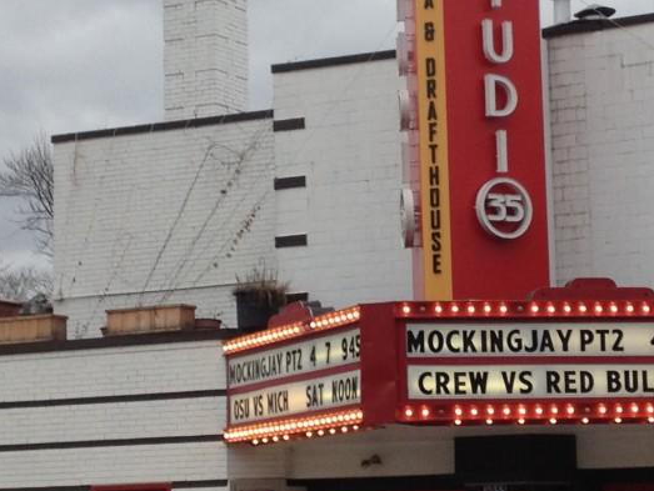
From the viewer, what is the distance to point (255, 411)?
768 inches

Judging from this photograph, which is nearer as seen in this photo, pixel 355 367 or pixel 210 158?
pixel 355 367

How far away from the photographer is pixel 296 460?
67.6 ft

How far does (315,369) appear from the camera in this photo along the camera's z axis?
18194mm

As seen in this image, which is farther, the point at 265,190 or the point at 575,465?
the point at 265,190

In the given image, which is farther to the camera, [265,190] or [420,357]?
[265,190]

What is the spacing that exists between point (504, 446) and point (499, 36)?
14.0 feet

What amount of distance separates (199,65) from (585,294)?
9159mm

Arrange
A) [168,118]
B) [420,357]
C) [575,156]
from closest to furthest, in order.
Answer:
[420,357], [575,156], [168,118]

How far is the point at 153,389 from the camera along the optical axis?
20.6 meters

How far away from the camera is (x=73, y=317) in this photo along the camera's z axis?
974 inches

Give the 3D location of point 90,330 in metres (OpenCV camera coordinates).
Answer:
(-3.14, 1.13, 24.50)

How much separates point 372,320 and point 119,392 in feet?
15.9

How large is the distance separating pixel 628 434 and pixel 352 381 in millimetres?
3446

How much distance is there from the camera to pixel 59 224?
25015mm

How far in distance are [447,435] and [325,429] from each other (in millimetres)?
2122

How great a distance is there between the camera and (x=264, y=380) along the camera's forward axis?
63.3ft

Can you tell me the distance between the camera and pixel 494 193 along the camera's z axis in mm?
18700

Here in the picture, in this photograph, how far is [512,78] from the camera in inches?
744

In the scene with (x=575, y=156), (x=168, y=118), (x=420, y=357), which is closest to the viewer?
(x=420, y=357)

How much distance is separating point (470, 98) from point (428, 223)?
55.2 inches

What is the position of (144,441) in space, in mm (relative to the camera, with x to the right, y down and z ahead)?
(-2046, 2203, 20642)

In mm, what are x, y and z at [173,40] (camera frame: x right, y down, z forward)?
(-2124, -2836, 25359)
